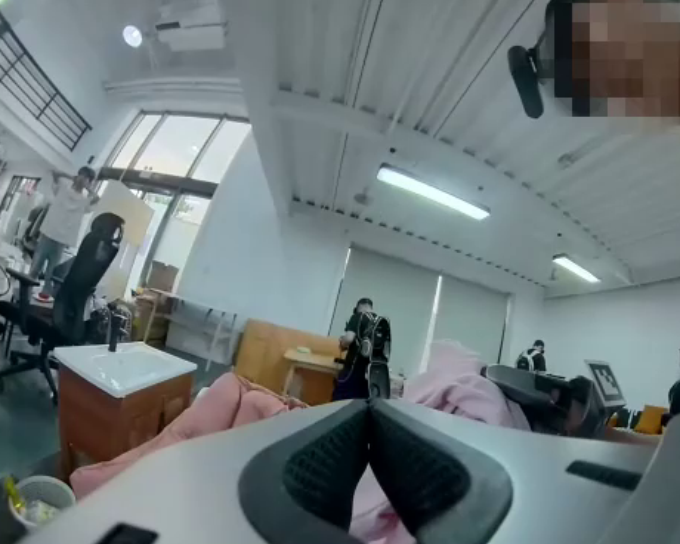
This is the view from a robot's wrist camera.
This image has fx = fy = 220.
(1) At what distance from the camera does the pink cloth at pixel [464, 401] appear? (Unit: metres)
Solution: Around 0.21 metres.
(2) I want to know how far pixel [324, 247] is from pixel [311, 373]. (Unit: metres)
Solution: Best guess: 2.01 metres.
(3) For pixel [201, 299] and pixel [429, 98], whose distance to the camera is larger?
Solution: Looks like pixel [201, 299].
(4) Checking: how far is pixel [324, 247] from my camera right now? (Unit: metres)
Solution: 3.79 metres, roughly.
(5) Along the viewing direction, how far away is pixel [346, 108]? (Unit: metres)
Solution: About 1.82 metres from the camera.
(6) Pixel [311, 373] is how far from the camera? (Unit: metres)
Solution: I'd estimate 2.88 metres.
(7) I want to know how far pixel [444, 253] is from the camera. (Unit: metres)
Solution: Depth: 4.08 metres.
